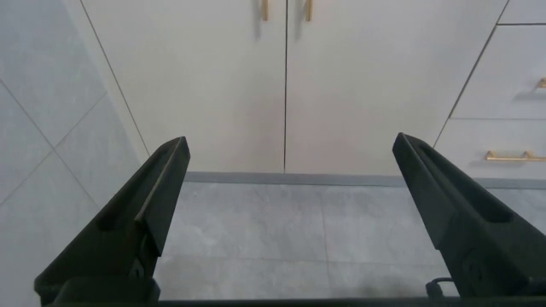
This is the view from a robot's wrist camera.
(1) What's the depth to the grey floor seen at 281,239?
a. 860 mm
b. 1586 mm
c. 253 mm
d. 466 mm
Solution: a.
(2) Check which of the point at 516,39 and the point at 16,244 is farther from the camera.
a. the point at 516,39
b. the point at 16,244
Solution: a.
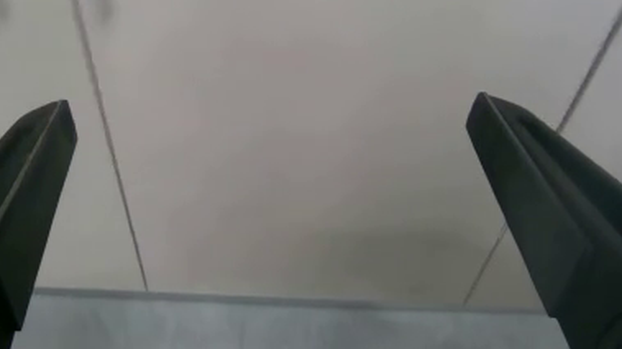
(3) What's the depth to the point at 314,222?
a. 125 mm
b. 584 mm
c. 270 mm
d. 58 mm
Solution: b.
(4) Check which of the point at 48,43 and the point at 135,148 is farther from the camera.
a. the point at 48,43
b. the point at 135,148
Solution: b.
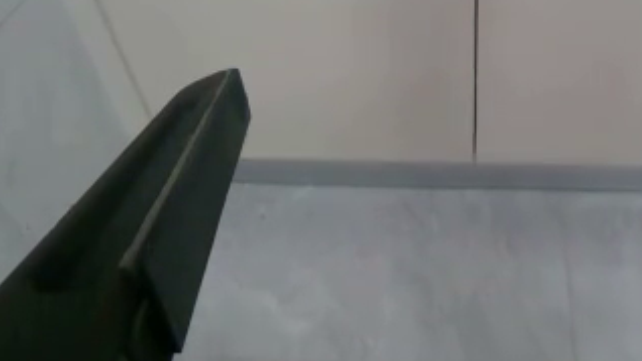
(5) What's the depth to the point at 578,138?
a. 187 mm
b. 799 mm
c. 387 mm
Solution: b.
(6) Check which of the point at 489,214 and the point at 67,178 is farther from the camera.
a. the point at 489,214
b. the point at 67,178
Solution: a.
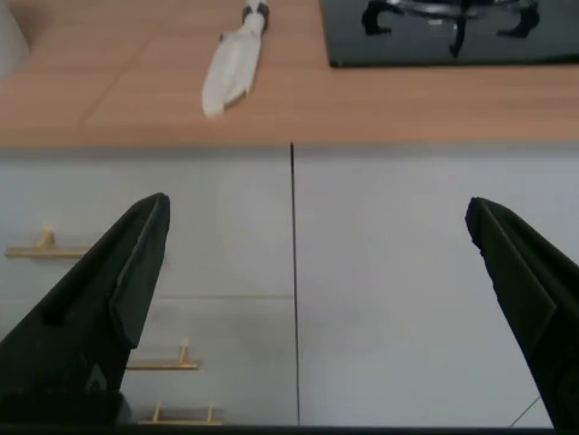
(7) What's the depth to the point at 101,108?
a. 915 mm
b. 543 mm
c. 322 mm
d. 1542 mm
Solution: c.
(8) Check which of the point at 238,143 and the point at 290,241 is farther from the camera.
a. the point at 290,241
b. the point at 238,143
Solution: a.
